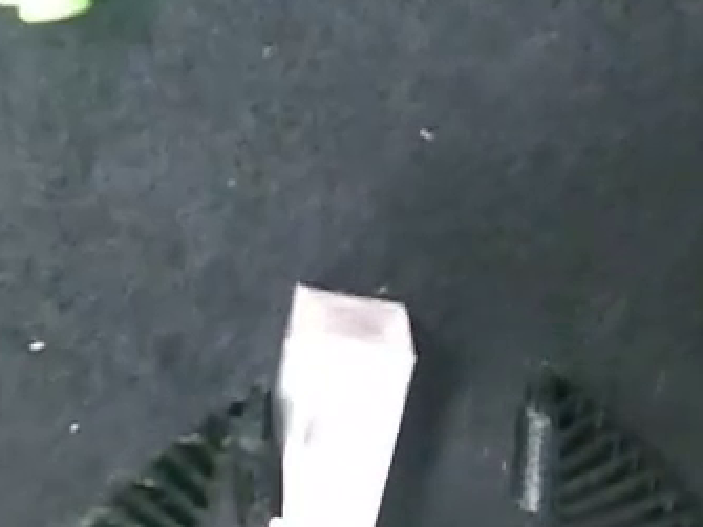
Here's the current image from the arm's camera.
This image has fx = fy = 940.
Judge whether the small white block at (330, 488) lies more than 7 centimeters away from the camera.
yes
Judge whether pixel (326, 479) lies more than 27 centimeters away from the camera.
no
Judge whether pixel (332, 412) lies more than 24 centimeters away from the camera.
no
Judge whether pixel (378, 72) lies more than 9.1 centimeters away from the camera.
yes
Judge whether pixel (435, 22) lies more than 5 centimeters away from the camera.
yes
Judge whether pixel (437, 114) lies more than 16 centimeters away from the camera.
no
